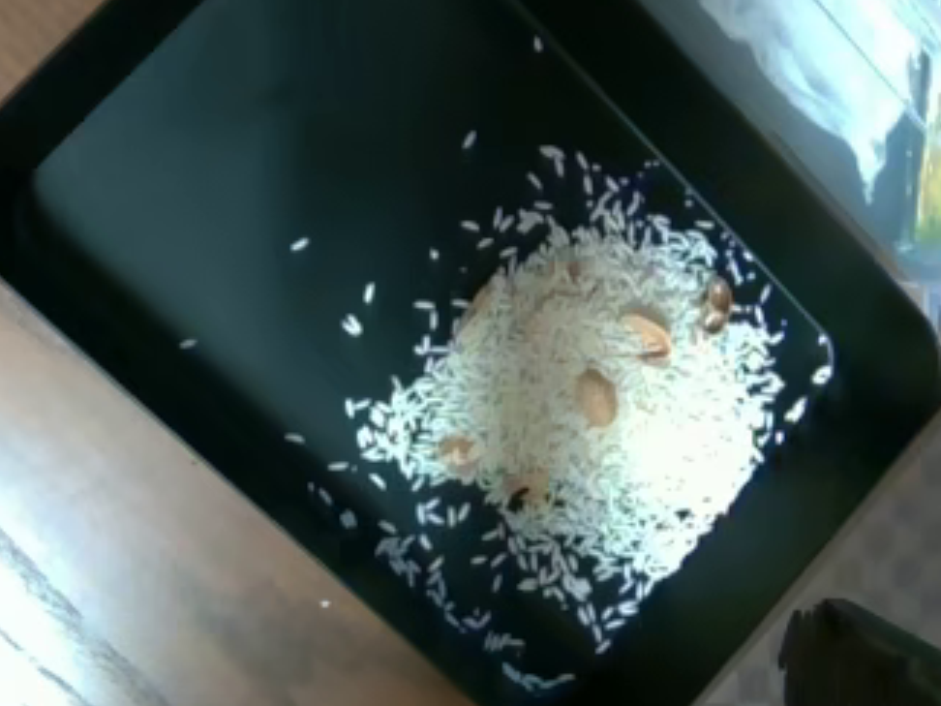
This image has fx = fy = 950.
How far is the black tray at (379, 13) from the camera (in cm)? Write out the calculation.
True span ~ 19.5 cm
Opposite edges: (256, 503), (670, 47)
Span in the image = sqrt((670 - 256)**2 + (503 - 47)**2) = 616 px
Depth = focal length * true span / span in the image = 950 * 19.5 / 616 = 30.1 cm
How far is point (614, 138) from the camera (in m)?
0.324
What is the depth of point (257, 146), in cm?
30.2
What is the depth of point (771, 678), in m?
0.339
